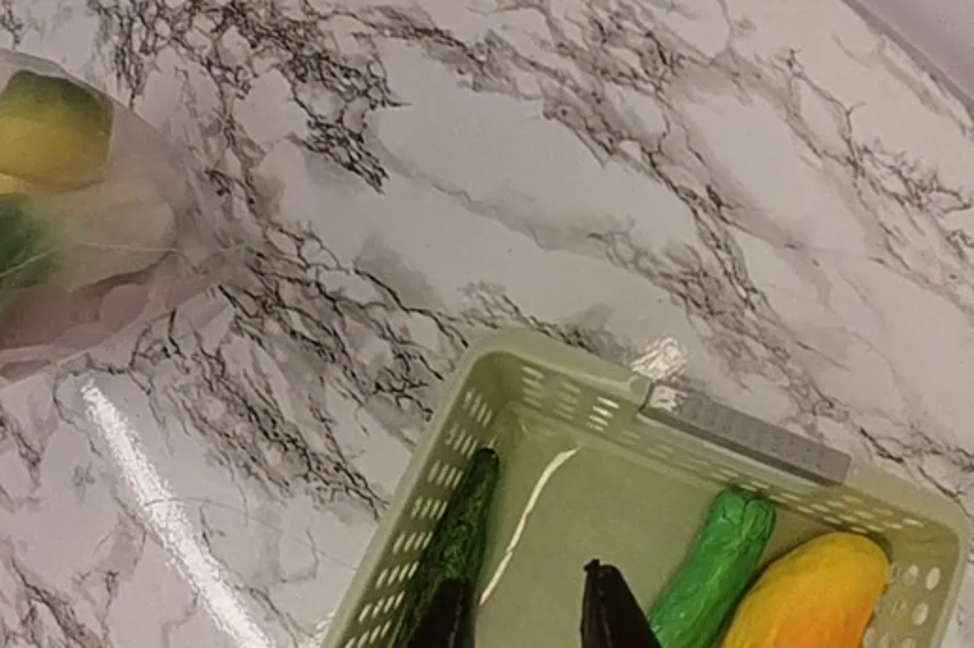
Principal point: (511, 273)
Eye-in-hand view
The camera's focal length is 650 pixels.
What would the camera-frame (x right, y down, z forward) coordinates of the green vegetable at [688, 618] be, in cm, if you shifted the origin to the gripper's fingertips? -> (7.1, 9.0, 14.2)
